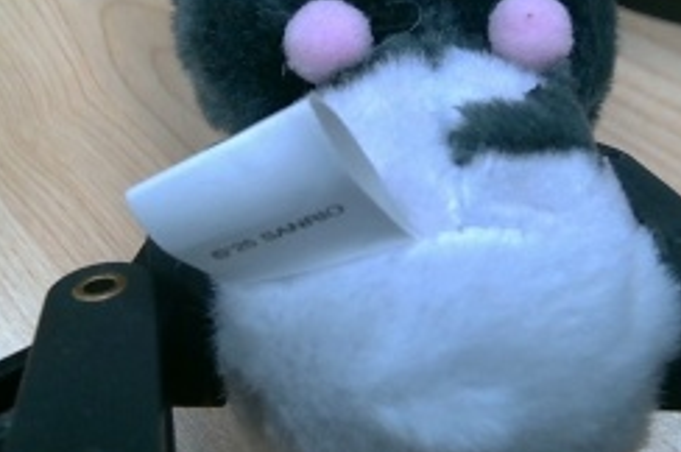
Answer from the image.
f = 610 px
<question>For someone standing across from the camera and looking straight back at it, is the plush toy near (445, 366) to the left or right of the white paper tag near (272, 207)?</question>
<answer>left</answer>
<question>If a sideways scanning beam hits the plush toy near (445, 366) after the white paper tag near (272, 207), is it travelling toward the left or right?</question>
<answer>right</answer>
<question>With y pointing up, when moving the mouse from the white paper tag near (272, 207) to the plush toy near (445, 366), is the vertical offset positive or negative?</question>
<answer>negative</answer>
